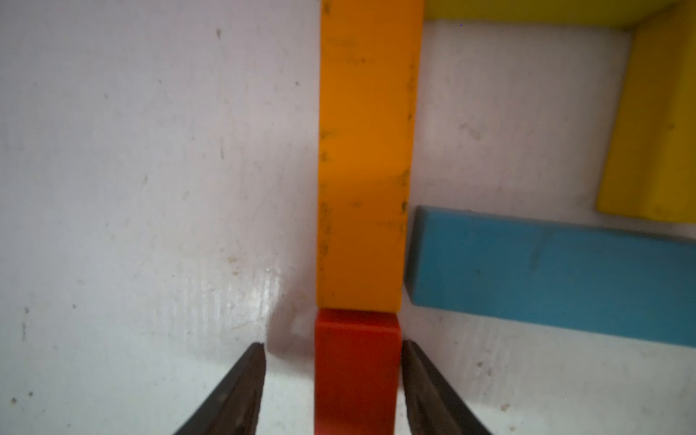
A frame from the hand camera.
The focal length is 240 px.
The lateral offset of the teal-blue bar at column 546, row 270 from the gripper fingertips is 0.063 m to the right.
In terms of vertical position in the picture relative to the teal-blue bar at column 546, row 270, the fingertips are further down.
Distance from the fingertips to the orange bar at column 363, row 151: 0.073 m.
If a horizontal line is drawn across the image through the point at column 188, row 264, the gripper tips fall below it.
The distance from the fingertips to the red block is 0.012 m.
